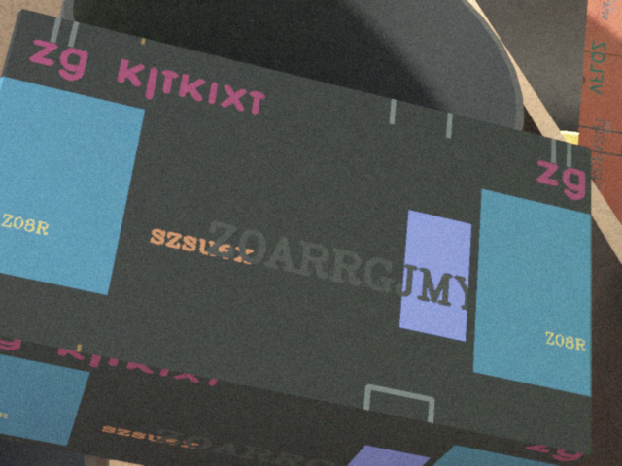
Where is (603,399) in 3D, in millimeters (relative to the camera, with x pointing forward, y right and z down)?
(424, 92, 53)

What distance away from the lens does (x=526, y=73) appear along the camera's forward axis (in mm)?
983

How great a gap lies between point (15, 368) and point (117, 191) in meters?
0.048

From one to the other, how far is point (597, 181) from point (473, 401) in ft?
1.022

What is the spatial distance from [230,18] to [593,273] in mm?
214

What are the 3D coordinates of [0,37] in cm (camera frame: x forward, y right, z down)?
(75.8, -17.5, -11.0)

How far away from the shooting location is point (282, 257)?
1.060 feet

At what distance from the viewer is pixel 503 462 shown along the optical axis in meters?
0.330

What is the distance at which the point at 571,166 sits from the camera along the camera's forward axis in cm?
35.9

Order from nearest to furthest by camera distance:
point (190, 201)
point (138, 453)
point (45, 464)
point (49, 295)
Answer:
point (49, 295) → point (190, 201) → point (138, 453) → point (45, 464)

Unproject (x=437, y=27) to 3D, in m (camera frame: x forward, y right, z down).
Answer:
(0.542, 0.051, -0.083)

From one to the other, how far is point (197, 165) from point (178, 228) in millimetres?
19

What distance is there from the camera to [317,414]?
0.316 meters

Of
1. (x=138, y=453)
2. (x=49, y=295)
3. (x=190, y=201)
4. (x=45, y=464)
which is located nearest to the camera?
(x=49, y=295)

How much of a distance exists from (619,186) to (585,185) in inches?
10.11

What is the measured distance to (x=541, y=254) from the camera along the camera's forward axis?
13.51 inches

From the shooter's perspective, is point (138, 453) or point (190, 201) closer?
point (190, 201)

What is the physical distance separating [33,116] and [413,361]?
10.8 centimetres

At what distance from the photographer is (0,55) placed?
762mm

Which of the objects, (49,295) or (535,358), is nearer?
(49,295)

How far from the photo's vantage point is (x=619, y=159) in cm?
60.0

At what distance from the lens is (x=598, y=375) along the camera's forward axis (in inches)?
16.90
